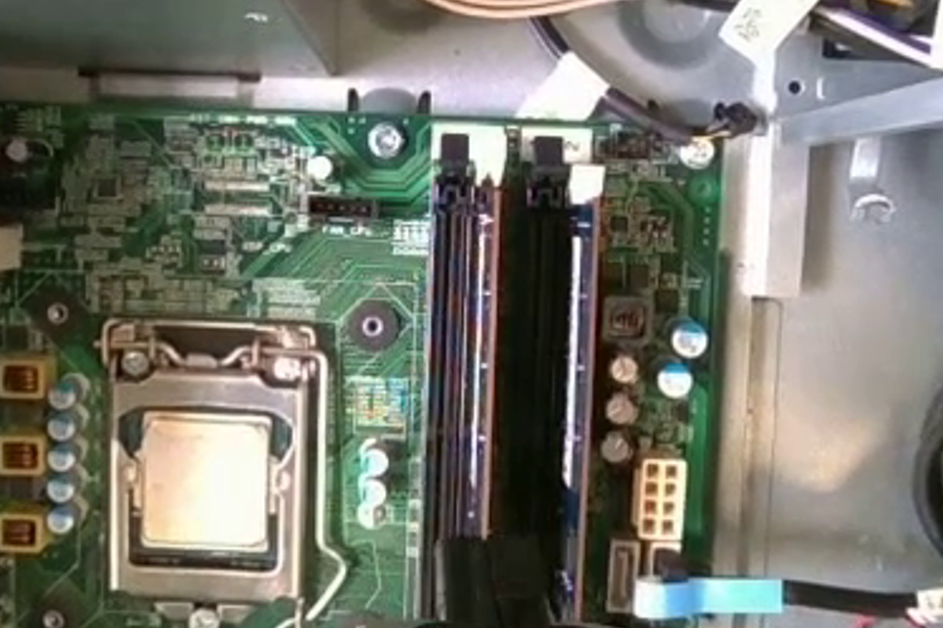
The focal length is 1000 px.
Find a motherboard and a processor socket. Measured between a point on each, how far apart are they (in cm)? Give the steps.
Motherboard: at (84, 397), depth ≈ 23.7 cm
Processor socket: at (218, 422), depth ≈ 23.3 cm
Gap in the image plane ≈ 3.3 cm
Depth gap = 23.7 − 23.3 = 0.4 cm
Straight-line distance = √(gap in the image plane² + depth gap²) = √(3.3² + 0.4²) = 3.3 cm
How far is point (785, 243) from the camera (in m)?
0.238
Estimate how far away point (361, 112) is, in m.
0.234
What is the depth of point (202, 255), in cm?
23.6
